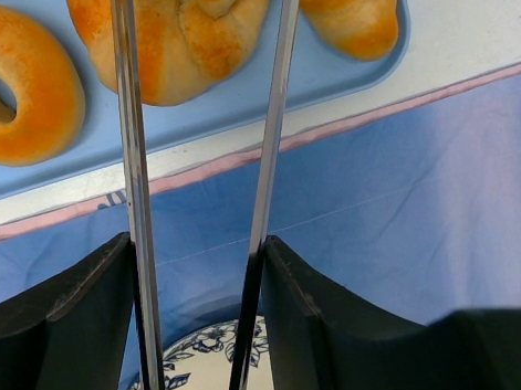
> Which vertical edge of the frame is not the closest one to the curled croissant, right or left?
Right.
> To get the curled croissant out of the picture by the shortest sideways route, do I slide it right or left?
Left.
